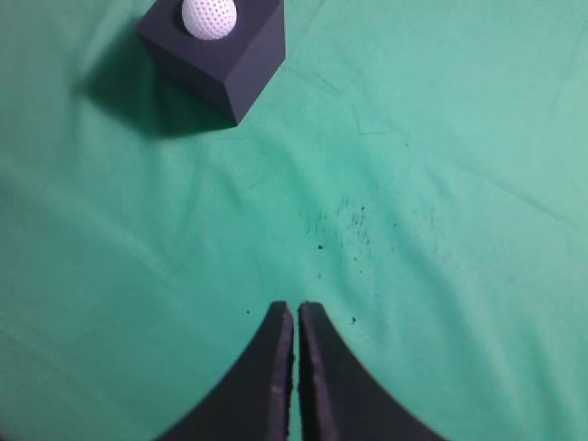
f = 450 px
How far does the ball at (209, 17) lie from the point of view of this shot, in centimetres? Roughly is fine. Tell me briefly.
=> The range from the camera to the ball at (209, 17) is 33cm.
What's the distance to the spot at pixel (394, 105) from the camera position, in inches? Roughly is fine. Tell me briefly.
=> From where the picture was taken, the spot at pixel (394, 105) is about 16in away.
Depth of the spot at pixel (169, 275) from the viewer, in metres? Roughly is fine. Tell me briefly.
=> The spot at pixel (169, 275) appears at a camera distance of 0.38m.
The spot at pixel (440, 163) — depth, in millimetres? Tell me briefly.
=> The spot at pixel (440, 163) sits 401mm from the camera.
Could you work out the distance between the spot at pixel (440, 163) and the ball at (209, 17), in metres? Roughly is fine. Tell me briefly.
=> The real-world distance between the spot at pixel (440, 163) and the ball at (209, 17) is approximately 0.23m.
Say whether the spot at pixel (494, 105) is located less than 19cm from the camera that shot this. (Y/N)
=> N
